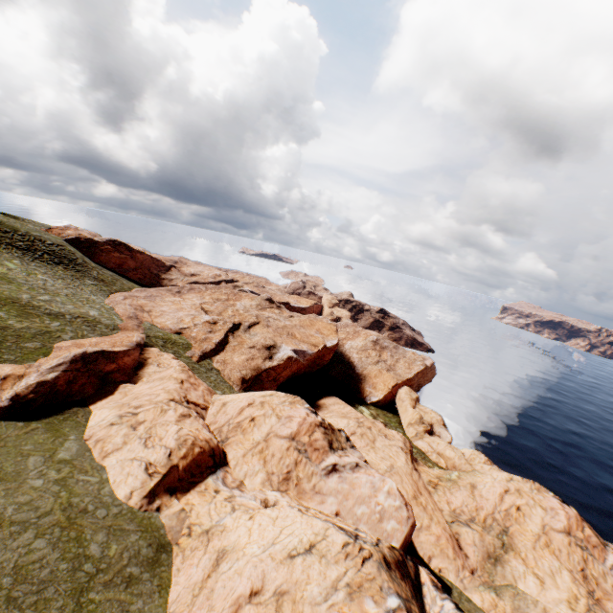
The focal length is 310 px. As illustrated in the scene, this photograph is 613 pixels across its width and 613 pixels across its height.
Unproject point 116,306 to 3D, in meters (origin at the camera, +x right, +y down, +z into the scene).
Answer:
(-27.37, 0.07, 44.12)

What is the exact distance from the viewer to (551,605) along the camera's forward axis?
21750 millimetres

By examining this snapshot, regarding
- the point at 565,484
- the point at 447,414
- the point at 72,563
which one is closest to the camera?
the point at 72,563

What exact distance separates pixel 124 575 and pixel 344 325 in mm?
69363

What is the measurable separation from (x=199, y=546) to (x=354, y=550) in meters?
7.68

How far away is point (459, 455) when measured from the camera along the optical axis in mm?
42031

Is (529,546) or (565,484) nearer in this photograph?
(529,546)

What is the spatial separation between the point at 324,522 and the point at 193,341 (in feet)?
109

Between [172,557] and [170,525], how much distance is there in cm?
162

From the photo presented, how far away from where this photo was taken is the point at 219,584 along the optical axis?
1249 cm

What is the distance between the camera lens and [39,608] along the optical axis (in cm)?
1078

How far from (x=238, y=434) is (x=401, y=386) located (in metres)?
41.1

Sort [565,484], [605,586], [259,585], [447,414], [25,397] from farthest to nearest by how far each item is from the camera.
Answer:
1. [447,414]
2. [565,484]
3. [605,586]
4. [25,397]
5. [259,585]

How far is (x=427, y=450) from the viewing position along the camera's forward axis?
145ft

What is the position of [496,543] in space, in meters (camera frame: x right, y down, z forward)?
(15.93, 19.87, 25.69)

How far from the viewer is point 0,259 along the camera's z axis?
40781 mm

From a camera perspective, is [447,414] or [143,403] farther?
[447,414]

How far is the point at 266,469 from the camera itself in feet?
72.1

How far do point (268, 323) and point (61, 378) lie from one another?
32990 mm

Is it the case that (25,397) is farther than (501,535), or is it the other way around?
(501,535)

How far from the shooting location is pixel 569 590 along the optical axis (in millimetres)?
22891

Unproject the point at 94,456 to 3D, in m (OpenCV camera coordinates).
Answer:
(-13.02, 9.20, 18.81)

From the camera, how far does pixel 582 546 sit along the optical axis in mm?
25812
